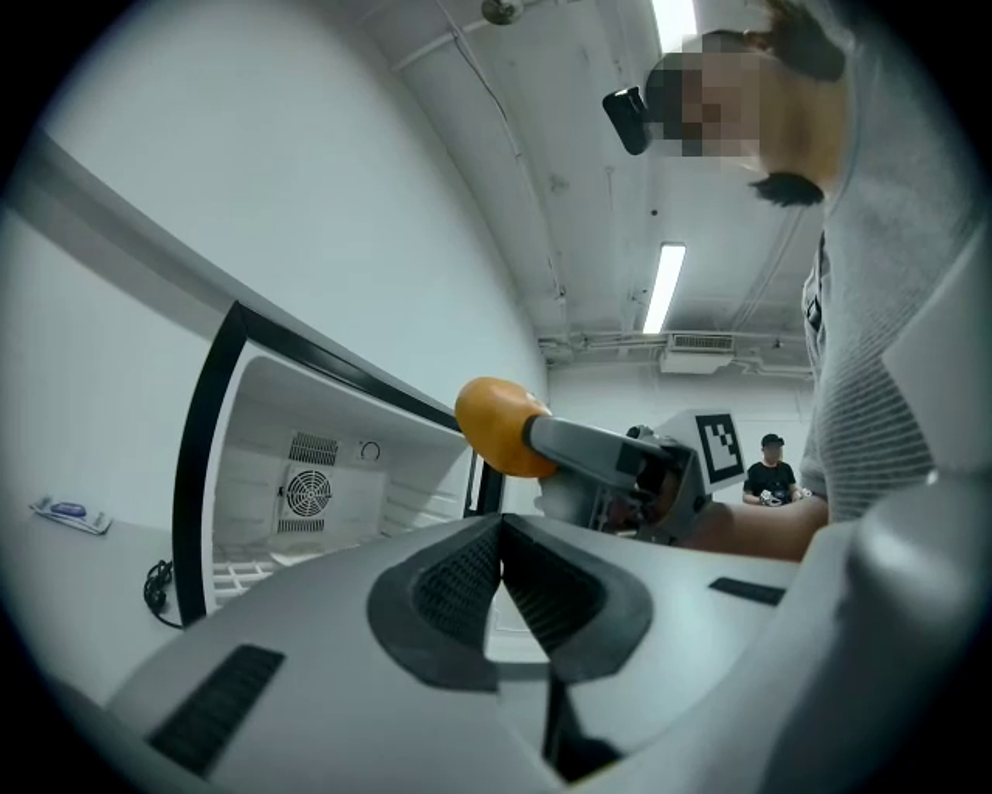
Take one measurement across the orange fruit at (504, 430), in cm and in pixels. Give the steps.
Actual span ≈ 6.7 cm
Endpoints: (497, 379), (510, 474)
Apparent span = √((510 - 497)² + (474 - 379)²) = 96 px
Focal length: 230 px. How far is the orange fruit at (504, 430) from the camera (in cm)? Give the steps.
Depth = focal length × actual span / apparent span = 230 × 6.7 / 96 = 16.1 cm
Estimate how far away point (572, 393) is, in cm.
379.4
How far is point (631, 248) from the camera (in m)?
2.014
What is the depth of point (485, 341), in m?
1.923
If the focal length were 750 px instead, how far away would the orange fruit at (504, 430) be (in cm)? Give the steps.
Depth = focal length × actual span / apparent span = 750 × 6.7 / 96 = 52.3 cm
